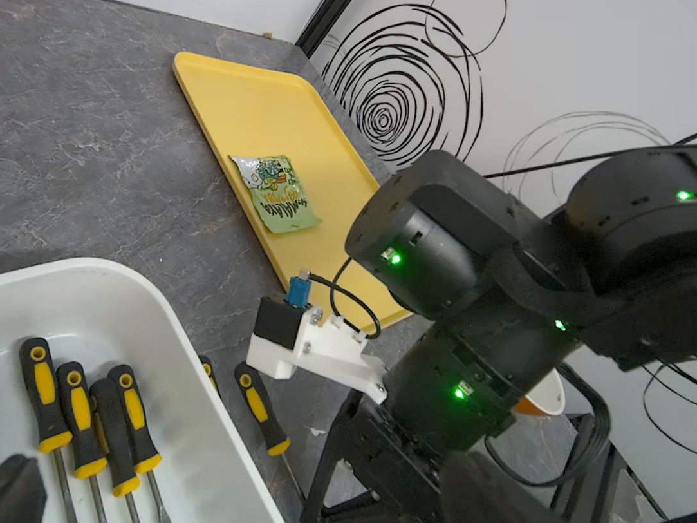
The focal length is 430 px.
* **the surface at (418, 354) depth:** 26.7 centimetres
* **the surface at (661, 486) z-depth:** 70.5 centimetres
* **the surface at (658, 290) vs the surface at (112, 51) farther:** the surface at (112, 51)
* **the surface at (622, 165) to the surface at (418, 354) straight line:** 13.1 centimetres
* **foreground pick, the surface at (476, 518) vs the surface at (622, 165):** the surface at (476, 518)
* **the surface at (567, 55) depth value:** 65.8 centimetres
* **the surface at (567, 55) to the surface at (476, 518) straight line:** 69.3 centimetres
